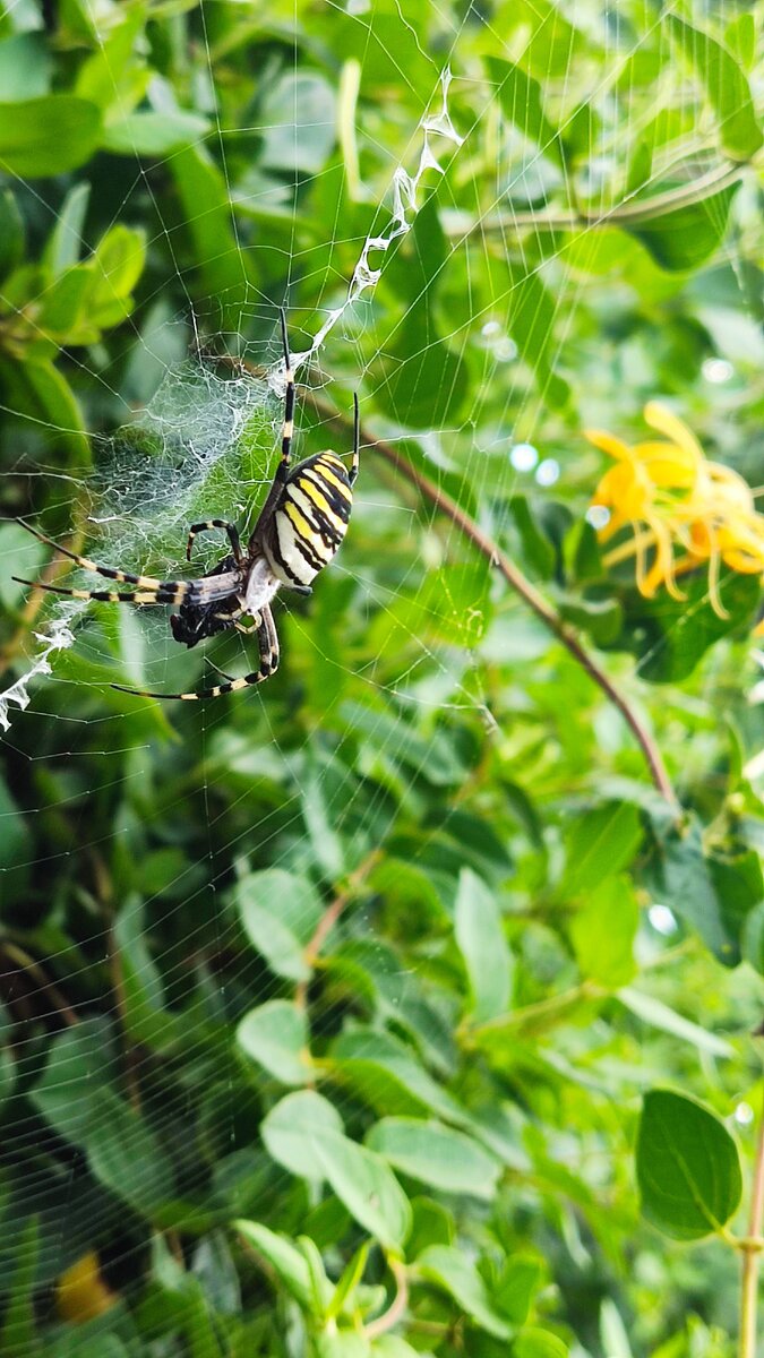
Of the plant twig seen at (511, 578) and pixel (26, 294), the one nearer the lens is pixel (26, 294).
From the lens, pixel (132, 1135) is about 14.4 cm away.
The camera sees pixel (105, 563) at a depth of 15.5 cm.
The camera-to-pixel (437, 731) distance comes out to 16.6 cm.
